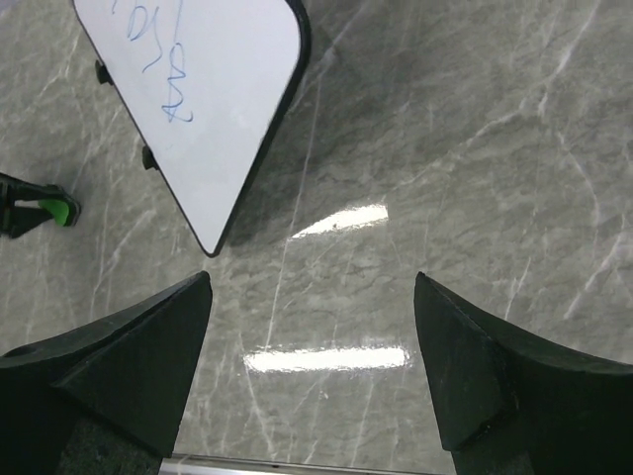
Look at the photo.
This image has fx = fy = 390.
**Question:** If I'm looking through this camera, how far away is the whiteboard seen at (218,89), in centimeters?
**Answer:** 30.4 centimeters

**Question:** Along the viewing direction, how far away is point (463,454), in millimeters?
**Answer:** 98 millimeters

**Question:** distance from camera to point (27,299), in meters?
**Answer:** 0.606 meters

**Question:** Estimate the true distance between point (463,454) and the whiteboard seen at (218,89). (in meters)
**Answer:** 0.292 meters

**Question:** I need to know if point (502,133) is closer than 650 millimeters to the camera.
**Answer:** yes

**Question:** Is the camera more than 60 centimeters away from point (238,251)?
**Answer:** no

